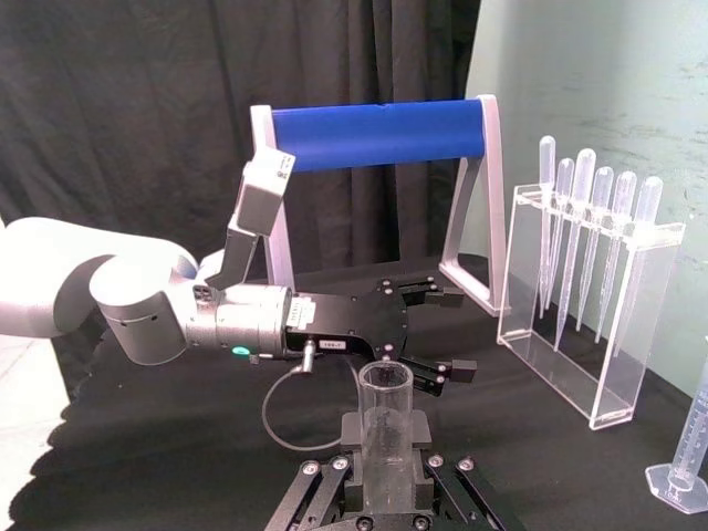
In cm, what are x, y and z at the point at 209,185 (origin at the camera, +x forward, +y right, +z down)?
(115.8, -39.6, -23.3)

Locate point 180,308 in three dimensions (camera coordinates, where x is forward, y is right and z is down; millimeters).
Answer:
(331, -135, 27)

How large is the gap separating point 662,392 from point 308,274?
1.631 feet

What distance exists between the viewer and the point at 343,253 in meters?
1.082

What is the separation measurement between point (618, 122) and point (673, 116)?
10.9 cm

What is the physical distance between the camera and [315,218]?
108.2 cm

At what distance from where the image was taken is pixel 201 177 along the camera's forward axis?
3.774 feet

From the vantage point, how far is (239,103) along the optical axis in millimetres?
1082

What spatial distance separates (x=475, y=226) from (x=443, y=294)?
45.4 cm

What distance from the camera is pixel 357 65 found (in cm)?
91.1

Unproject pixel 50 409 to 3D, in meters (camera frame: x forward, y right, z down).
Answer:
(1.366, -0.975, 0.435)

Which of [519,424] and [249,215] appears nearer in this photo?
[249,215]

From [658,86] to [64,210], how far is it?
1385mm

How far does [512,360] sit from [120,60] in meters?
1.109

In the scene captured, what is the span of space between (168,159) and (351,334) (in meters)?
0.995

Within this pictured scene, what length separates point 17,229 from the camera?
355 millimetres

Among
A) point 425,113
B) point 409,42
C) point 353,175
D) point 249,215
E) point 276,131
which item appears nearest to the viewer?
point 249,215

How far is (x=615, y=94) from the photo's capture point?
77.6 cm

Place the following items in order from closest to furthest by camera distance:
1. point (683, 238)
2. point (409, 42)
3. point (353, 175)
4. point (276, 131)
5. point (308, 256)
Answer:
point (276, 131), point (683, 238), point (409, 42), point (353, 175), point (308, 256)

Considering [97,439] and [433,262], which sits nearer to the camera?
[97,439]

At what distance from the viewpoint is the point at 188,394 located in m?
0.454

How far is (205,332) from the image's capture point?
13.15 inches

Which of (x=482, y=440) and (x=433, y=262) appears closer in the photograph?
(x=482, y=440)
